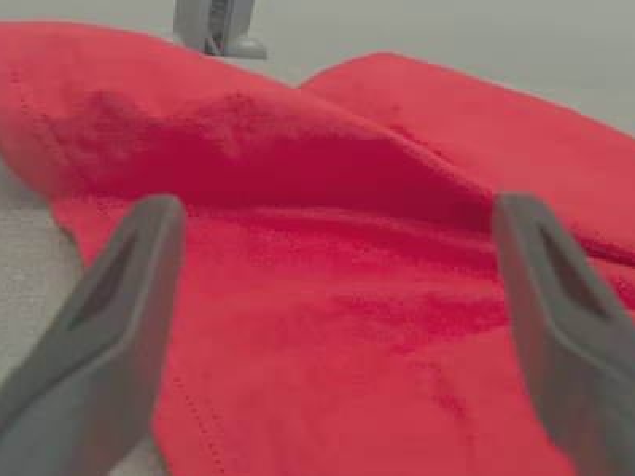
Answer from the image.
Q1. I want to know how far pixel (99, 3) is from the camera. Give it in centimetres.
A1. About 67.0 cm from the camera.

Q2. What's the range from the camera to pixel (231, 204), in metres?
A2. Looks like 0.298 m.

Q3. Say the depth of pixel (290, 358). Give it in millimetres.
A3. I'd estimate 251 mm.

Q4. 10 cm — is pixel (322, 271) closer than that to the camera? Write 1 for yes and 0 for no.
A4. 0

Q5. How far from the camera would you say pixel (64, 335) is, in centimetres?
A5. 8.3 cm from the camera.

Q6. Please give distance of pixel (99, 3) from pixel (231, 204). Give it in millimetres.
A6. It comes to 446 mm.

